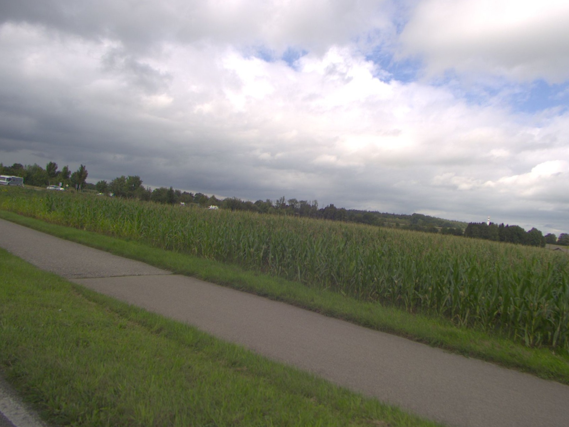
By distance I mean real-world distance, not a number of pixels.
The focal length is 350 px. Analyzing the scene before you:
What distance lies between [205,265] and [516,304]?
7.95 meters

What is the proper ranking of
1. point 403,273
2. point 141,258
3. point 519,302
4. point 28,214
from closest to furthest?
point 519,302 → point 403,273 → point 141,258 → point 28,214

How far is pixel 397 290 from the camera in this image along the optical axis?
838 centimetres

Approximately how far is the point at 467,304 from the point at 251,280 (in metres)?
5.59

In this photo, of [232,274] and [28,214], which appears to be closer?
[232,274]

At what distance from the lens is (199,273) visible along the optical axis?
32.0ft

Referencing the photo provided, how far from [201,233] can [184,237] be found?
2.01 meters

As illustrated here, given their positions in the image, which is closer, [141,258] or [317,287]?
[317,287]

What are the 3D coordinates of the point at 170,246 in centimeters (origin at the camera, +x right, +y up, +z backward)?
(-445, -125, -1406)

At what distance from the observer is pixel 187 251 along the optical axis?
13.7 metres

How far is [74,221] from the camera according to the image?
1725 cm

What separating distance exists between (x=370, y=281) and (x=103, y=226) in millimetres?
12447

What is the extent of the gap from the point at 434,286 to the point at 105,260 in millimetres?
9154

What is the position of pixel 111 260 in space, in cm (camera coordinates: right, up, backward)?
(-516, -136, -1074)

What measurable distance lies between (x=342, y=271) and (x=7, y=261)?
26.0 ft

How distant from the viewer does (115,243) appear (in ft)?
42.3

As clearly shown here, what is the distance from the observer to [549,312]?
21.8 feet

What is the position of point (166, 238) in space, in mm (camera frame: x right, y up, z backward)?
(-4382, -895, -13367)

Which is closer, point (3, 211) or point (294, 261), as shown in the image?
point (294, 261)

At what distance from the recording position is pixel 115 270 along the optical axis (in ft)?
30.1

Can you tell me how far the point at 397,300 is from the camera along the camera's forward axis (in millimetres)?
9674

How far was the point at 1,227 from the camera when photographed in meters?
15.4

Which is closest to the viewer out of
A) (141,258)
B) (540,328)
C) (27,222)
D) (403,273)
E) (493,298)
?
(540,328)
